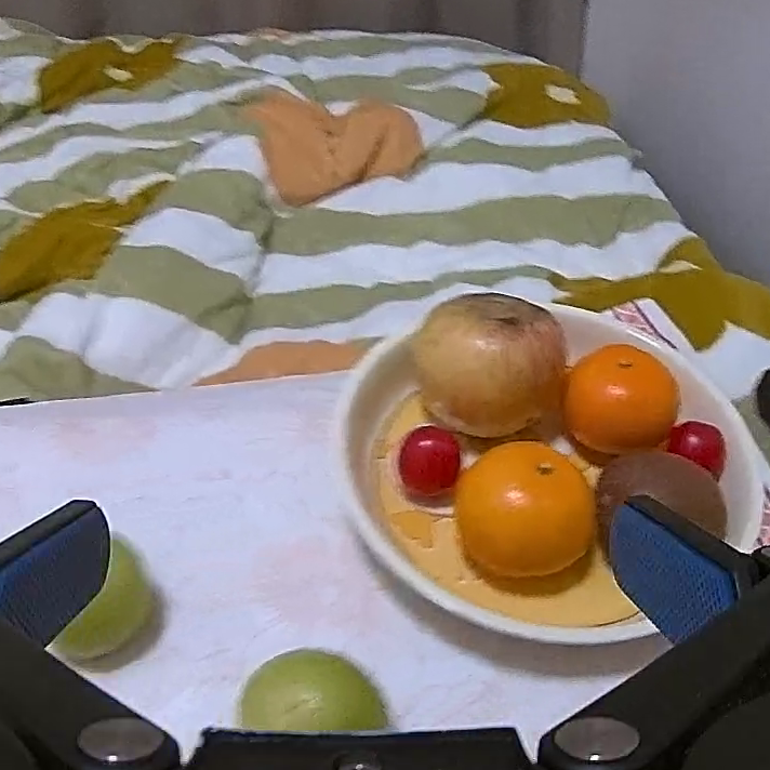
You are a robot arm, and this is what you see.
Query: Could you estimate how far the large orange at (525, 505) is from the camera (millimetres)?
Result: 310 mm, roughly.
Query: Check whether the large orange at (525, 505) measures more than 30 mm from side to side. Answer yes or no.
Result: yes
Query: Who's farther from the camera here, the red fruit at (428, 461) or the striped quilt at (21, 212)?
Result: Looks like the striped quilt.
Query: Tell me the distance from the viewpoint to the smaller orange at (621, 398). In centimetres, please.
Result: The depth is 36.5 cm.
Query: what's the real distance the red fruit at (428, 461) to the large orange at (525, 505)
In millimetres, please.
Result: About 53 mm.
